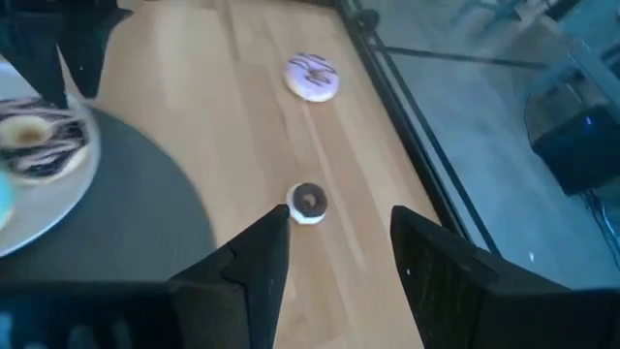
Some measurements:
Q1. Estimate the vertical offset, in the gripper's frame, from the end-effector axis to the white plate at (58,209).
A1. Down by 6.1 centimetres.

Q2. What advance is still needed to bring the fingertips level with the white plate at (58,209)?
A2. 13.4 centimetres.

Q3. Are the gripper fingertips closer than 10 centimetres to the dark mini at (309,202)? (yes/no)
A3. No.

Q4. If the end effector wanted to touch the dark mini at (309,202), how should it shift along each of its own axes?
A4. Left by 1.2 centimetres; down by 10.0 centimetres; forward by 23.1 centimetres.

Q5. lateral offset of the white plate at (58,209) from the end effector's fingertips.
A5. Left by 21.8 centimetres.

